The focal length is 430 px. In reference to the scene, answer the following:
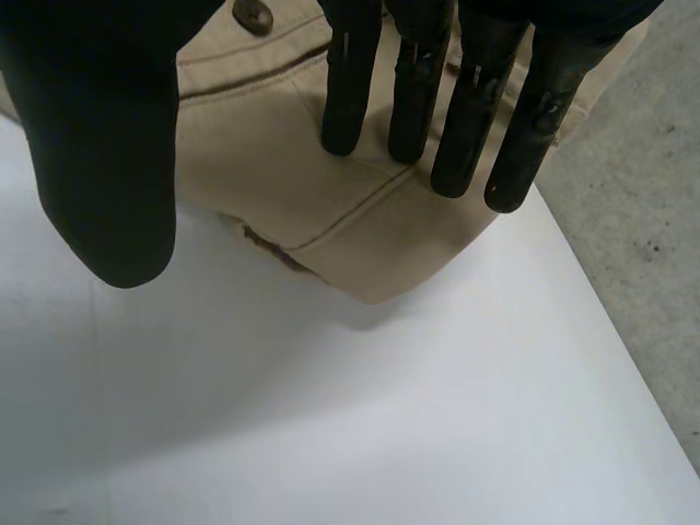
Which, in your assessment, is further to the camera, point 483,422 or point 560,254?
point 560,254

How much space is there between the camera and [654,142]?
48.7 centimetres

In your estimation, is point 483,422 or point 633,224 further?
point 633,224

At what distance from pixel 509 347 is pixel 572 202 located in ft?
1.17

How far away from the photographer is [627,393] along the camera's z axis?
414 mm

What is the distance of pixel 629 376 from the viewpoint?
444 millimetres

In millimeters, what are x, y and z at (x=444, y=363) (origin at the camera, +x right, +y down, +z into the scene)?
(51, 54, 222)

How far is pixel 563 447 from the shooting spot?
25.6 centimetres

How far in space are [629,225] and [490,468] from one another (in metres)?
0.41

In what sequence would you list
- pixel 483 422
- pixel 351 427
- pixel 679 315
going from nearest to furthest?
1. pixel 351 427
2. pixel 483 422
3. pixel 679 315

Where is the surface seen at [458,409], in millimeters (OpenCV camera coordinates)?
(56, 75, 214)

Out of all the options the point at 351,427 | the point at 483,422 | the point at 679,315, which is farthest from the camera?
the point at 679,315

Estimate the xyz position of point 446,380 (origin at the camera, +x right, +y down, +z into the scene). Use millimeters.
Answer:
(51, 61, 218)

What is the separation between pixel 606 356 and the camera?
43.1 centimetres

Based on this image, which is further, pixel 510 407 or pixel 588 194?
pixel 588 194

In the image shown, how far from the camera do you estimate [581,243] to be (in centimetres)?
53.2

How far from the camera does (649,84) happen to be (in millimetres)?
495

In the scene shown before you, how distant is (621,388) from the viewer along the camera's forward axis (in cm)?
41.3

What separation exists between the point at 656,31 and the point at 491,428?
52.8 cm

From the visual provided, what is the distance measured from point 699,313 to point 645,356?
0.07 meters

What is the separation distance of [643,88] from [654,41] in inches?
2.11

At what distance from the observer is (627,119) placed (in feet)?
1.67

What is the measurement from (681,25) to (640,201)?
19.9cm
